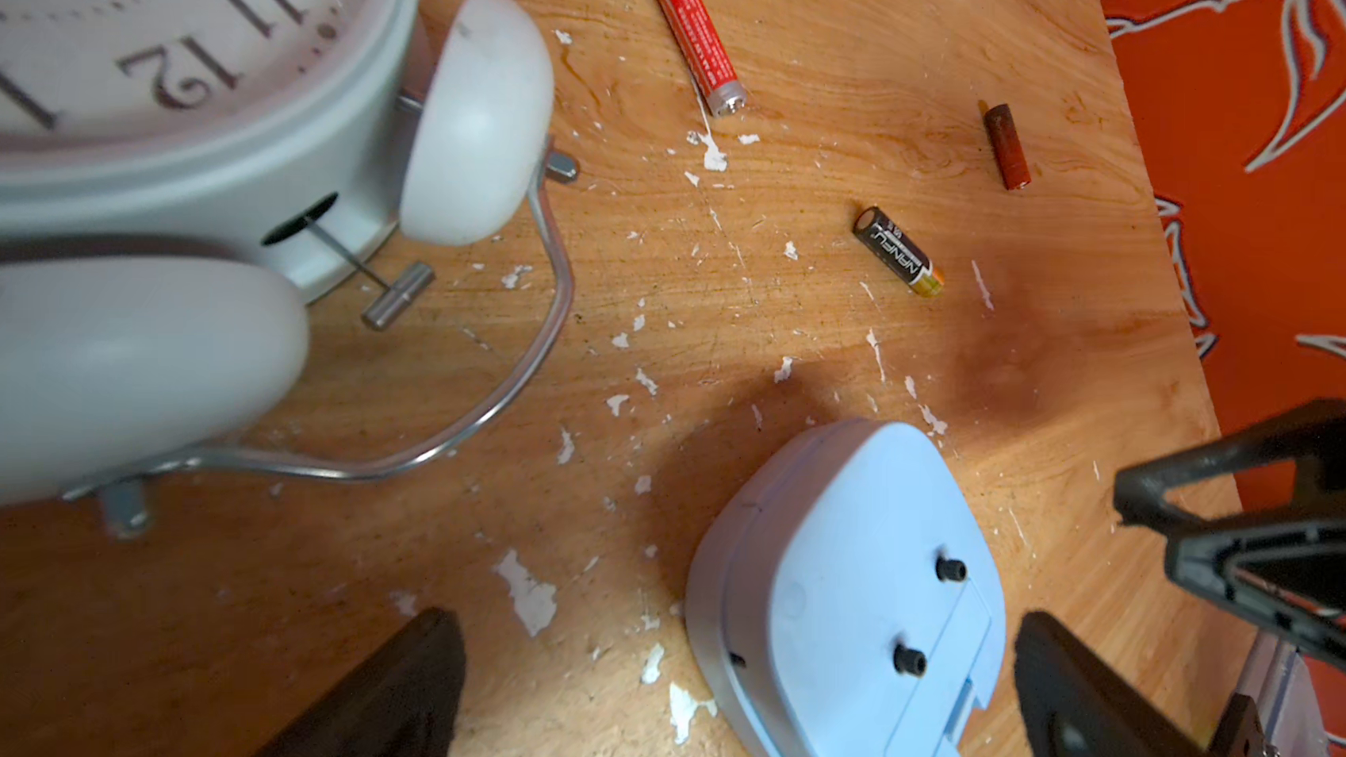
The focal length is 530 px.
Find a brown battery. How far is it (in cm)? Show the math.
Location: (998, 119)
Edge pixels: (994, 108), (1020, 188)
Apparent size = sqrt((1020 - 994)^2 + (188 - 108)^2) = 84 px
Physical size ≈ 4.8 cm
Distance from the camera = focal length * physical size / apparent size = 530 * 4.8 / 84 = 30.3 cm
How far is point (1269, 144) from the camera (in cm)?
52.1
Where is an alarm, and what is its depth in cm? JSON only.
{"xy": [220, 122], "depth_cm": 7.3}
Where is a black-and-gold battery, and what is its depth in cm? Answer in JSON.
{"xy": [876, 228], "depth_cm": 22.3}
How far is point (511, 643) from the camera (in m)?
0.12
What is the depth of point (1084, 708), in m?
0.07
